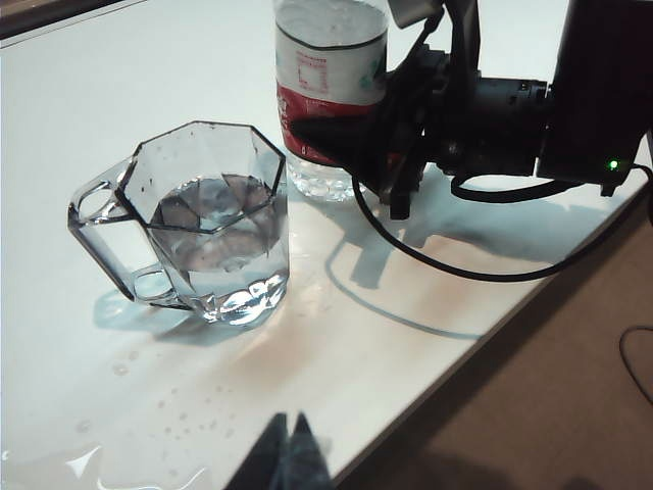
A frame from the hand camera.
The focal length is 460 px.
Determine, in the wrist camera frame, whether the TCP must shift up or down to point straight at the bottle.
1) down 2) up
Answer:
2) up
How far ahead of the fingertips is the bottle, measured along the gripper's pointing direction?
1) 0.46 m 2) 0.11 m 3) 0.22 m
Answer:
3) 0.22 m
